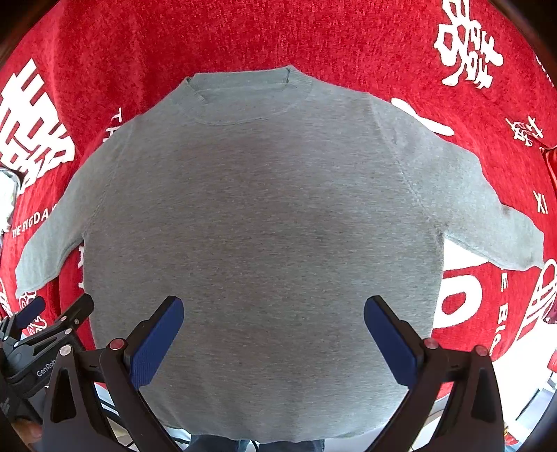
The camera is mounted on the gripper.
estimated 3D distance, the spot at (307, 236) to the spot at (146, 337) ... 14.3 centimeters.
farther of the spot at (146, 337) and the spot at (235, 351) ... The spot at (235, 351).
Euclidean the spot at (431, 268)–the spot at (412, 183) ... 9.7 centimeters.
